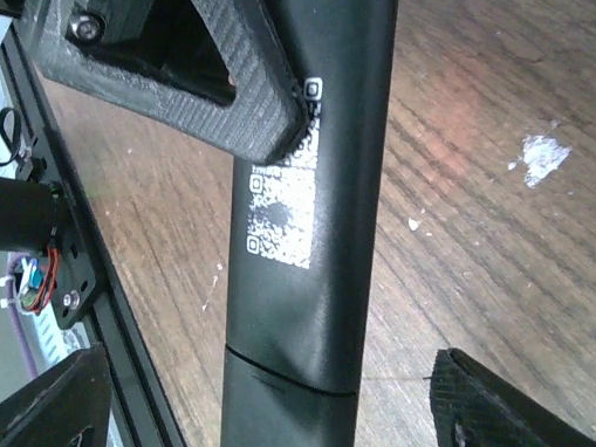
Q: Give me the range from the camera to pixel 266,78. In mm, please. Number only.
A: 91
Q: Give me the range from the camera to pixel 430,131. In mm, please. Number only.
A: 212
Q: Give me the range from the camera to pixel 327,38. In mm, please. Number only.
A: 90
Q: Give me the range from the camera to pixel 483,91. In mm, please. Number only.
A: 199
